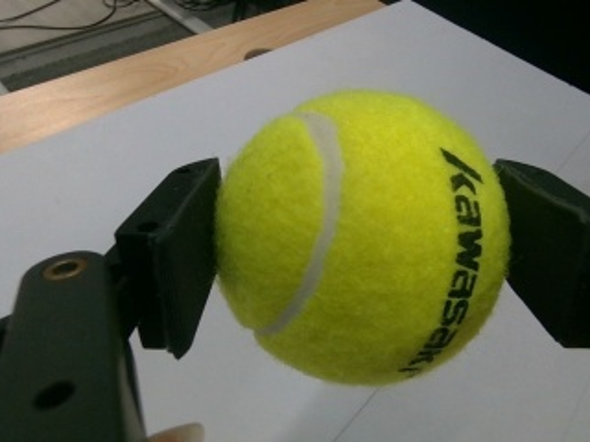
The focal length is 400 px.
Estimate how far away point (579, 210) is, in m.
0.081
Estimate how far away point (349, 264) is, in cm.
7.7
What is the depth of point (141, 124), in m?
0.330
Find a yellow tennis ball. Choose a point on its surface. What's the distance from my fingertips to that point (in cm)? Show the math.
Where the fingertips would meet: at (347, 203), depth ~ 10.8 cm
Yellow tennis ball: at (364, 232), depth ~ 7.6 cm
Ahead = object depth - fingertip depth = 7.6 - 10.8 = -3.2 cm
Right of the fingertips ~ 0.2 cm
Down from the fingertips ~ 0.7 cm
Total distance = sqrt(ahead**2 + right**2 + down**2) = sqrt((-3.2)**2 + 0.2**2 + 0.7**2) = 3.3 cm
